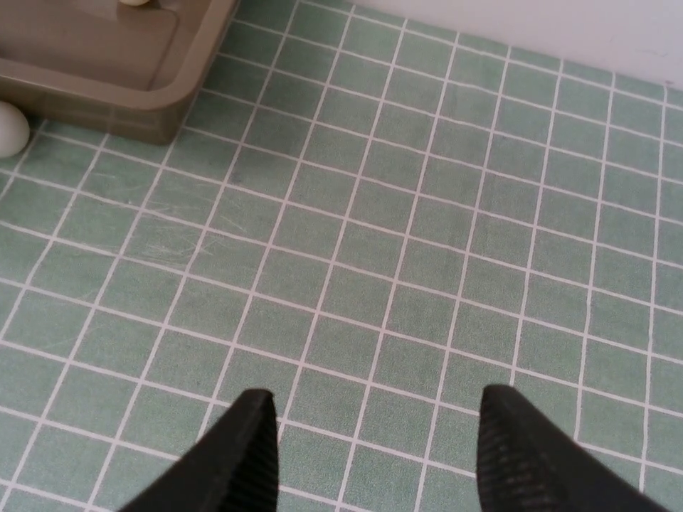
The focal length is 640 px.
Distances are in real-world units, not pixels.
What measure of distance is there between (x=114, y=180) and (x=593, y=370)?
1.248 feet

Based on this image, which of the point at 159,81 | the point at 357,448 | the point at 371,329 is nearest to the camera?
the point at 357,448

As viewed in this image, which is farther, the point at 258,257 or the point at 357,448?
the point at 258,257

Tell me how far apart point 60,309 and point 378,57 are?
333mm

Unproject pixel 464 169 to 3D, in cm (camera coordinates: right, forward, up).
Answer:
(10.1, 52.9, 7.1)

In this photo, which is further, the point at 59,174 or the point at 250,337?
the point at 59,174

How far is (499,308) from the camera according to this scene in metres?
0.477

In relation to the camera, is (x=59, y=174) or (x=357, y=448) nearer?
(x=357, y=448)

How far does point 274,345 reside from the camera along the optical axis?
17.65 inches

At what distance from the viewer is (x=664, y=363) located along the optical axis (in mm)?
471

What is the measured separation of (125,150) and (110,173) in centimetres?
2.3

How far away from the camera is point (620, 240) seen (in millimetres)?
514

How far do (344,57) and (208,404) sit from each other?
320 mm

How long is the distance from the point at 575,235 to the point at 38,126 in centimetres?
42.7

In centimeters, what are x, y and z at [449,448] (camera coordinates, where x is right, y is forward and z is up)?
(7.3, 42.9, -12.9)

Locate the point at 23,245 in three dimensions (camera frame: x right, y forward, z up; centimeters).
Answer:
(-22.4, 46.3, 0.7)

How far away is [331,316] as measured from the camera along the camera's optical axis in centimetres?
46.1

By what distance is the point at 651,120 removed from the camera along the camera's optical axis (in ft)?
1.877

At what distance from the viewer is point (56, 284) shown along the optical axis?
452mm

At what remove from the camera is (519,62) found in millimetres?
586

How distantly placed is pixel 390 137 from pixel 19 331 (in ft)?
1.020

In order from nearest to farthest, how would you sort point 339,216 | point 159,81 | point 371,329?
point 371,329, point 339,216, point 159,81

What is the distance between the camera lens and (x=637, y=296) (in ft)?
1.619
